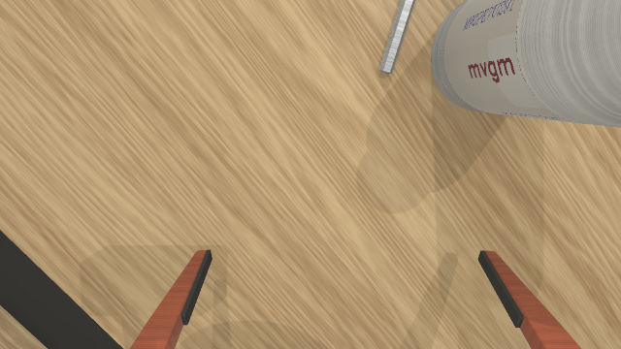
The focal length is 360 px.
Find the depth of point (x=229, y=265).
A: 89 millimetres
B: 165 millimetres
B
From this vantage point, how far off is point (x=471, y=321)?
A: 171 millimetres
B: 109 millimetres
C: 70 millimetres
A
Check the photo: how much farther is point (x=18, y=285) than the bottle near (x=533, y=59)?
A: 1699 millimetres
B: 920 millimetres
C: 5793 millimetres
D: 3137 millimetres
B
Is the hex key near (x=397, y=36) less than 100 millimetres away from where the picture was taken?
A: No
B: Yes
A
Camera distance of point (x=364, y=238)?
A: 100 millimetres
B: 61 millimetres
C: 38 millimetres
D: 162 millimetres
D
